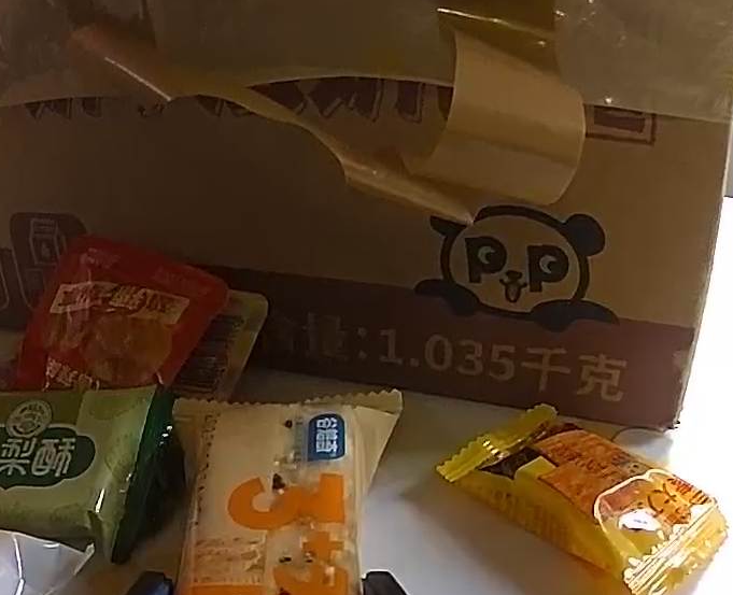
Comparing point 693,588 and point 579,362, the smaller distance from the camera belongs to point 693,588.
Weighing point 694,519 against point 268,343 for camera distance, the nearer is point 694,519.
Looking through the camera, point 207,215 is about 23.6 cm away.
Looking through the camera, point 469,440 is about 22.5 cm away.
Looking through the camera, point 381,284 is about 23.0 cm away.
